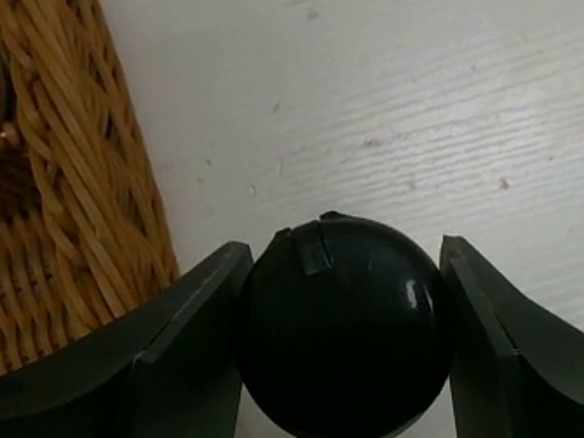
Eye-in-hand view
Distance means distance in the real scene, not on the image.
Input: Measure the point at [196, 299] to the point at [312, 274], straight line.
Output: Around 2.7 cm, point to point.
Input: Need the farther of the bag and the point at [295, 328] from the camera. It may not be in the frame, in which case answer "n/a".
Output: n/a
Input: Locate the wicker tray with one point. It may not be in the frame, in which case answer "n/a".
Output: [72, 143]
